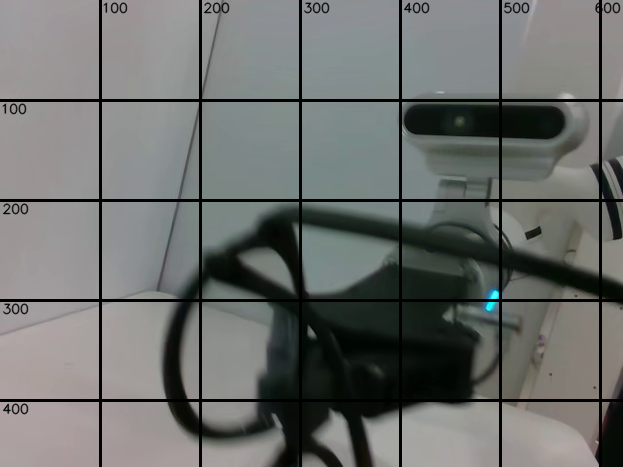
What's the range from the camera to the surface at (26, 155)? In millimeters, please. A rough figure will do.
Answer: Approx. 520 millimetres.
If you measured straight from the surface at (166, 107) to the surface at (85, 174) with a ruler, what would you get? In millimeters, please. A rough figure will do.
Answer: Approx. 163 millimetres.
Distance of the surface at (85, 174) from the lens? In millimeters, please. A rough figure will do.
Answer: Approx. 610 millimetres.
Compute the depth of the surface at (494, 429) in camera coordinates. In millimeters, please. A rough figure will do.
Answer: Approx. 658 millimetres.
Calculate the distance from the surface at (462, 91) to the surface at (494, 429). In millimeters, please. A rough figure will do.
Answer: Approx. 400 millimetres.
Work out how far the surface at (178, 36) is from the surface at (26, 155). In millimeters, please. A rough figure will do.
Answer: Approx. 274 millimetres.
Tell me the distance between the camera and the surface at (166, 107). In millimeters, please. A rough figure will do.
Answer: Approx. 731 millimetres.
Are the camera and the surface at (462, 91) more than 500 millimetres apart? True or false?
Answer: True.
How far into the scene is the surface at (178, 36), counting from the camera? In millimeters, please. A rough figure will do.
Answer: Approx. 716 millimetres.
